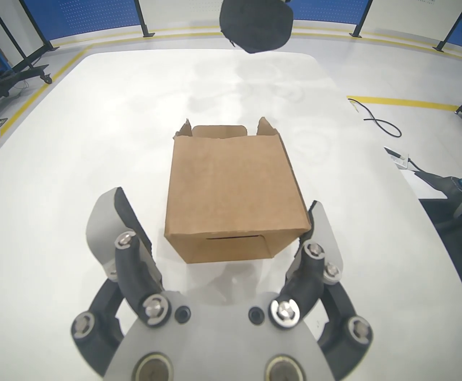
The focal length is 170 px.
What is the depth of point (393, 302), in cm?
13.9
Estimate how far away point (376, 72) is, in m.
1.60
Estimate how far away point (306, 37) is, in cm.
213.6
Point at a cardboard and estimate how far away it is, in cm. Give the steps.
Location: (235, 202)
Opposite edges: (168, 192), (298, 187)
Size in pixels = √((298 - 168)² + (192 - 187)²) = 130 px
Physical size ≈ 7.4 cm
Depth = focal length · physical size / size in pixels = 170 · 7.4 / 130 = 9.7 cm
